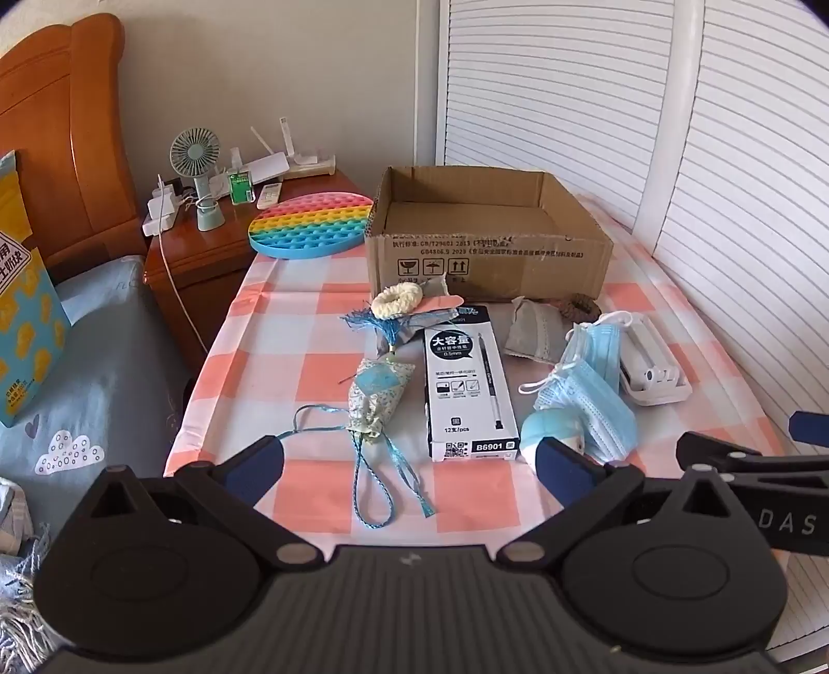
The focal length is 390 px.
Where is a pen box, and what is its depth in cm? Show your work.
Position in the image: (467, 384)
Endpoints: (427, 386), (505, 382)
Span in the image = sqrt((505 - 427)^2 + (386 - 382)^2) = 78 px
Real span ≈ 6.2 cm
Depth = focal length * real span / span in the image = 390 * 6.2 / 78 = 31.0 cm
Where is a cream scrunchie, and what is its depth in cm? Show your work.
Position in the image: (397, 301)
Endpoints: (370, 310), (423, 291)
Span in the image = sqrt((423 - 370)^2 + (310 - 291)^2) = 56 px
Real span ≈ 4.9 cm
Depth = focal length * real span / span in the image = 390 * 4.9 / 56 = 34.1 cm
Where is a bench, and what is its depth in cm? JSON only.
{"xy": [311, 291], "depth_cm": 42.5}
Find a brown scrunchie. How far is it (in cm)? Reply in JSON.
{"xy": [578, 306], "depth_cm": 39.3}
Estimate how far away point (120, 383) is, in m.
0.441
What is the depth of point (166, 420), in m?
0.544
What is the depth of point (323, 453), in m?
0.276
